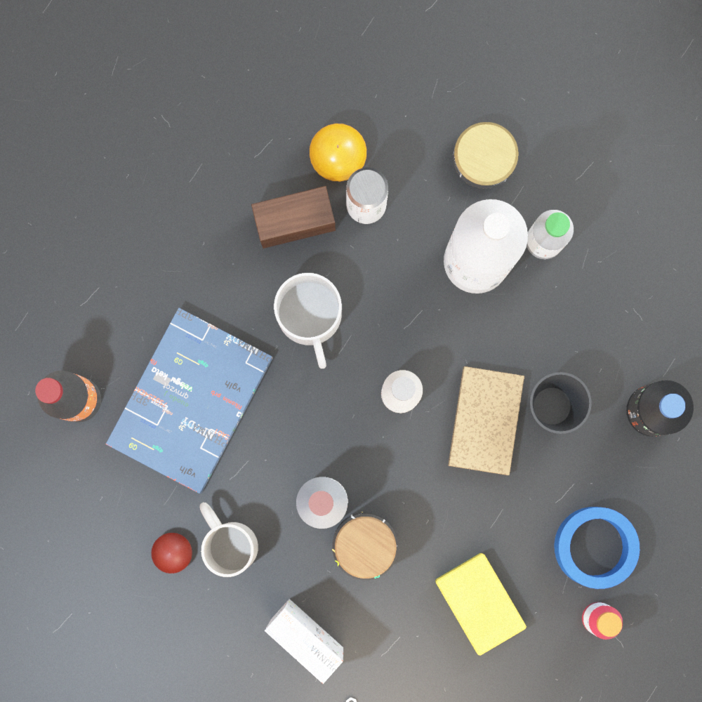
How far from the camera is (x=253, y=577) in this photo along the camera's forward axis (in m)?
2.23

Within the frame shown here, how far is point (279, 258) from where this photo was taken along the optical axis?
226.7 cm

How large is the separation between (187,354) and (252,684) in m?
0.44

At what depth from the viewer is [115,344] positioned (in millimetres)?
2258

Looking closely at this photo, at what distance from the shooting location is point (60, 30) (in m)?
2.29

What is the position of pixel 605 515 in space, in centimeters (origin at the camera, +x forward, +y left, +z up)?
(219.4, -32.9, -21.3)

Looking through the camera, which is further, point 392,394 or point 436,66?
point 436,66

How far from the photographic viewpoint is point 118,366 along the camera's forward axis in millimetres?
2256

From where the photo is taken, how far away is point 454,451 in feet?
7.29

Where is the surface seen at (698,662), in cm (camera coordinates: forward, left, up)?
(222.7, -45.7, -40.9)

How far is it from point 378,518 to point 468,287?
32.9 cm

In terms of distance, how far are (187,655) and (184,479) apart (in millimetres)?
233

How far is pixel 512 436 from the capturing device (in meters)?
2.22

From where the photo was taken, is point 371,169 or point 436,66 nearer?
point 371,169

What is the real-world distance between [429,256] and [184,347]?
0.35 meters

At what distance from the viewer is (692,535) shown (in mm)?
2240
